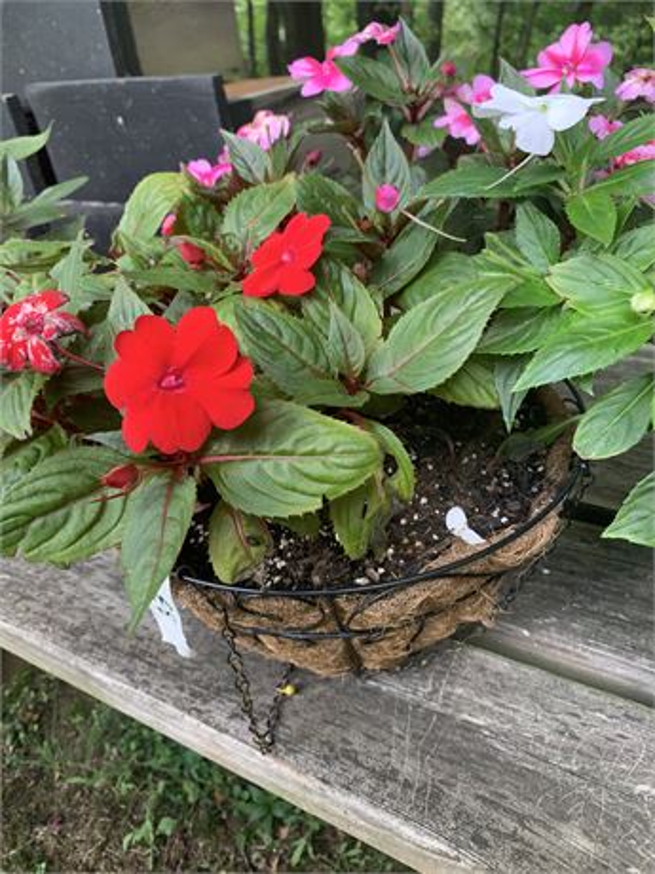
the metal hanging chain at (243, 688) camera distance (cm): 85.4
true distance the white plastic plant tag at (169, 620) to the metal hanging chain at (243, 688) (cm): 7.5
